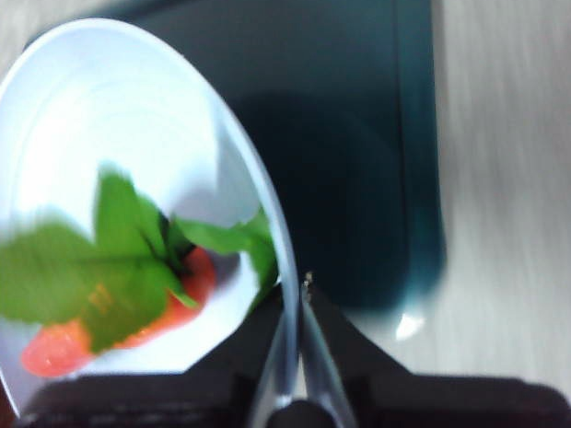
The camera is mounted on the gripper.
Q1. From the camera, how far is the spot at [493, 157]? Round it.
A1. Roughly 6 in.

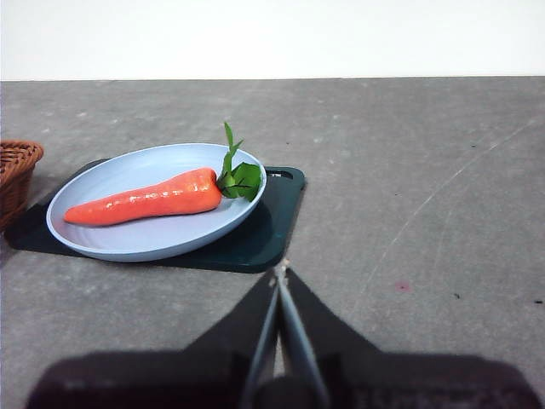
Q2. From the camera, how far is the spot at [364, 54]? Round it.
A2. Roughly 27 in.

